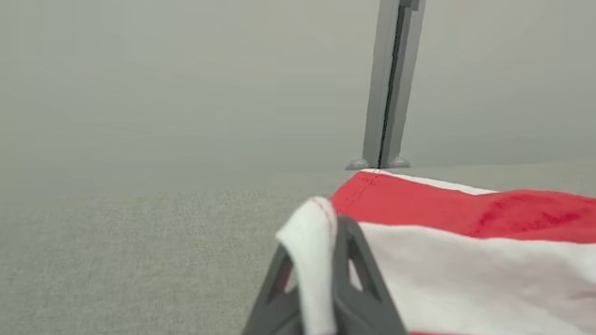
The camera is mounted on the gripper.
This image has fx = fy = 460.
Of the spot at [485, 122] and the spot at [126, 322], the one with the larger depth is the spot at [485, 122].
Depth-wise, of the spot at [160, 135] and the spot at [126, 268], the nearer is the spot at [126, 268].
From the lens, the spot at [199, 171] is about 716 mm away.
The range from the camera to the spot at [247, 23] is 638 mm.
